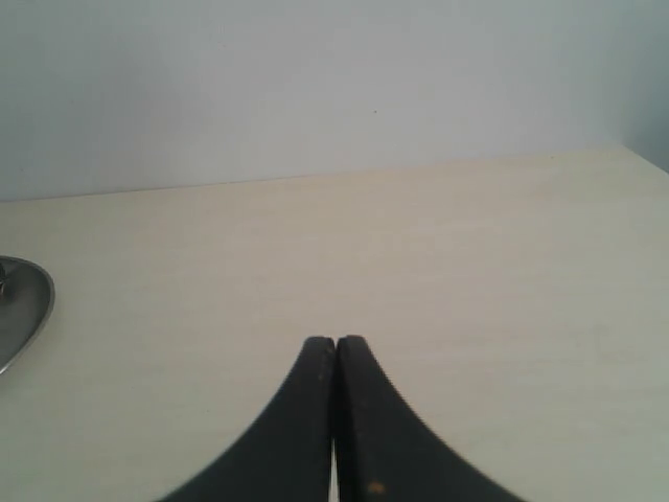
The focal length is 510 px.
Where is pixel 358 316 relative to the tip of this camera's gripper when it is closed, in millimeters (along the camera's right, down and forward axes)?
(21, 39, 308)

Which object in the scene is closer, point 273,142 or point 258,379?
point 258,379

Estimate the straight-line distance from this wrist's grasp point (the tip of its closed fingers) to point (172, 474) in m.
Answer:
0.245

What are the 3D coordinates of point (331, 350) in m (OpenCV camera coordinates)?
(0.000, 0.025, 0.108)

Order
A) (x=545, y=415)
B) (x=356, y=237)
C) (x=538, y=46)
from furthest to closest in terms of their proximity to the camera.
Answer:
(x=538, y=46) → (x=356, y=237) → (x=545, y=415)

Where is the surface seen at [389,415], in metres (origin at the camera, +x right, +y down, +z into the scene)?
(0.009, 0.030, 0.083)

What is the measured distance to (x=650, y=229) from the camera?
0.510 m

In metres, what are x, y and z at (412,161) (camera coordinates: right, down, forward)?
(0.106, -0.093, 0.690)

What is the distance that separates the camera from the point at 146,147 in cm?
67.2

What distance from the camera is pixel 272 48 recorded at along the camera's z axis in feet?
2.014

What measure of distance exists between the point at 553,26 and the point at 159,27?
45.6cm

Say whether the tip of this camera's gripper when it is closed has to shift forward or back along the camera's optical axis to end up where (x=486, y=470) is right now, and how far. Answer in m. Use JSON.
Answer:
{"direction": "forward", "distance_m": 0.181}

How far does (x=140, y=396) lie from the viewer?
1.216ft

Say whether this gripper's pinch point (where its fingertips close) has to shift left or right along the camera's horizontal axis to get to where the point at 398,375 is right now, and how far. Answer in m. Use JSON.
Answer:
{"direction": "right", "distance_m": 0.047}

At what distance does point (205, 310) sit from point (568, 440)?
0.295 meters

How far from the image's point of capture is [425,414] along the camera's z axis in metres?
0.337

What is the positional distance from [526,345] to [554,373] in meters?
0.031

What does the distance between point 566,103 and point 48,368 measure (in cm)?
63.1

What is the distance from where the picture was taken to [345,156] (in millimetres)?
684

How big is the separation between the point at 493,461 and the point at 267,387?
0.157m

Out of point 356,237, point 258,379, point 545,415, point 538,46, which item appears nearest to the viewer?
point 545,415

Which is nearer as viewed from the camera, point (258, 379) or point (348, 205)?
point (258, 379)

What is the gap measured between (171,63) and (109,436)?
0.438 m

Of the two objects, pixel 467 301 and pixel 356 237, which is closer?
pixel 467 301

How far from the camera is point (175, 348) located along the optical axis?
412 mm

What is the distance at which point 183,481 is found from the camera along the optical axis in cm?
31.0

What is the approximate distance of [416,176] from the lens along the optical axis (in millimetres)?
666
